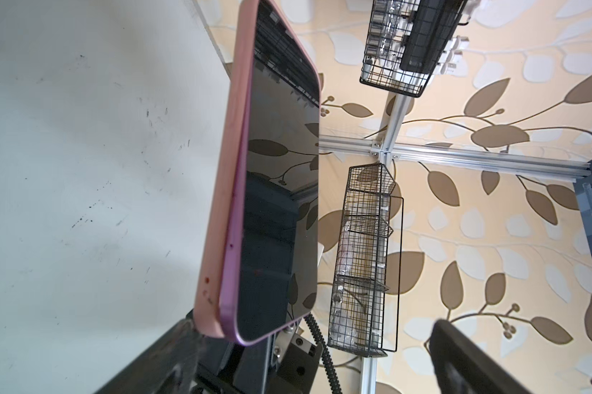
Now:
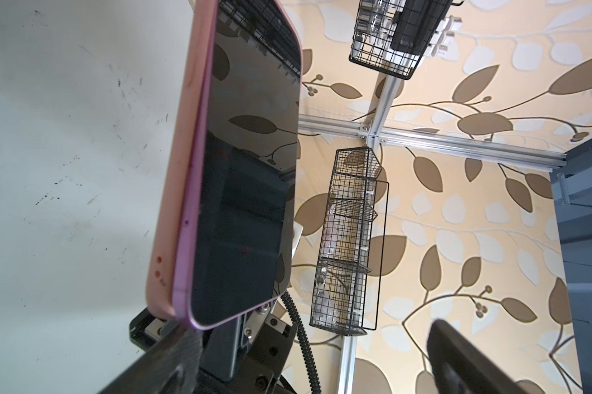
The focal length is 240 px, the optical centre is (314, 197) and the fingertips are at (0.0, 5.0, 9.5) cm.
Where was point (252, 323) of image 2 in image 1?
[280, 342]
